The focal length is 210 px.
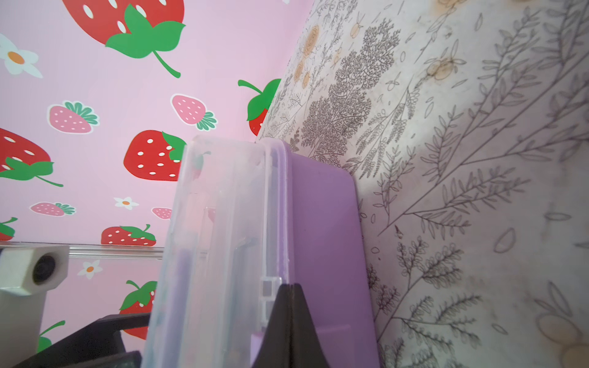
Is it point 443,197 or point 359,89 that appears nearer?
point 443,197

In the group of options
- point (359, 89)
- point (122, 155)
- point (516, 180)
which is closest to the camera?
point (516, 180)

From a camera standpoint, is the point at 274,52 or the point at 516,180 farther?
the point at 274,52

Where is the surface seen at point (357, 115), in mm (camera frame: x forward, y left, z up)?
(185, -59, 54)

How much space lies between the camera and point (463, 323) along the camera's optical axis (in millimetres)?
97

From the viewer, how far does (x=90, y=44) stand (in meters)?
0.343

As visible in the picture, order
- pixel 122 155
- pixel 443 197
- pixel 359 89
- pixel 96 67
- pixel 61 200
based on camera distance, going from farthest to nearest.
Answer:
pixel 61 200 → pixel 122 155 → pixel 96 67 → pixel 359 89 → pixel 443 197

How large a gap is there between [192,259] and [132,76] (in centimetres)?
43.4

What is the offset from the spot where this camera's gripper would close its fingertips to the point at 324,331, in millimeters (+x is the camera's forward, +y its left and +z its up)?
(13, -18, -24)

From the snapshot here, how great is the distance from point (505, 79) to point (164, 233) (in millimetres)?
929

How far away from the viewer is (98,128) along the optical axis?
449 millimetres

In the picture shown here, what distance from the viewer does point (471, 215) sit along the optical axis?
0.331ft

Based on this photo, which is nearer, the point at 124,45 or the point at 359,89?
the point at 359,89

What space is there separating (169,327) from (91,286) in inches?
36.22

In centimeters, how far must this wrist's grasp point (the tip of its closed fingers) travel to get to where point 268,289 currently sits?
1.5

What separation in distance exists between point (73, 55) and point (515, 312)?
1.927 ft

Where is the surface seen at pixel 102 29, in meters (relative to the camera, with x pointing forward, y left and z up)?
(0.331, 0.304, 0.226)

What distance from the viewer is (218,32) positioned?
354 millimetres

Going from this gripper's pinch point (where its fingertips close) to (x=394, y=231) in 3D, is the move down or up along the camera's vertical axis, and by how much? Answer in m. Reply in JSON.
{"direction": "up", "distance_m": 0.019}

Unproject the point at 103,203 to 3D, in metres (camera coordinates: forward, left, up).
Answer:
(0.617, 0.562, -0.068)

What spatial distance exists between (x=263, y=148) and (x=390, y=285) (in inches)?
4.59

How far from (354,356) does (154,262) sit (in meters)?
0.947

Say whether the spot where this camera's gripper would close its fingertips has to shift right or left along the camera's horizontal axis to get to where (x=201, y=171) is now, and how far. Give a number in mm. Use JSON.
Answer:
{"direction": "left", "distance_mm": 50}

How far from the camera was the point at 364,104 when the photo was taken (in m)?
0.180

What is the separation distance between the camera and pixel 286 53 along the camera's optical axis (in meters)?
0.392

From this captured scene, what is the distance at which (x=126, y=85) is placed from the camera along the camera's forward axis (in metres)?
0.396

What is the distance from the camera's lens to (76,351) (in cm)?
16.8
